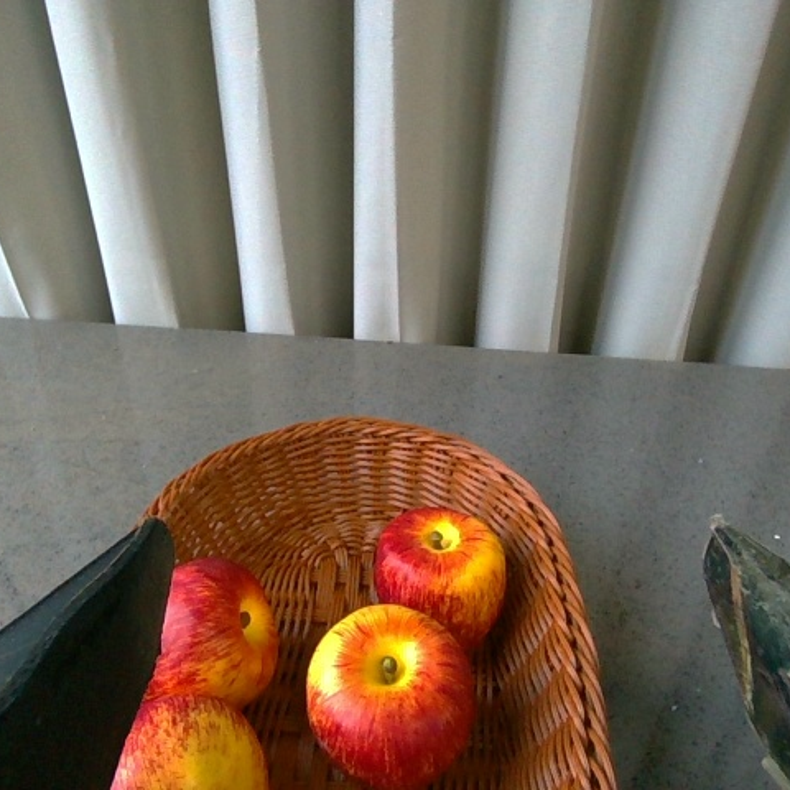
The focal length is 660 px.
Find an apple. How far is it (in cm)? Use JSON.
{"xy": [390, 678], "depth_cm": 27.1}
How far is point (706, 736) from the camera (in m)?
0.326
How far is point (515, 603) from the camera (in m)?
0.338
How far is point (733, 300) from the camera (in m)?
0.666
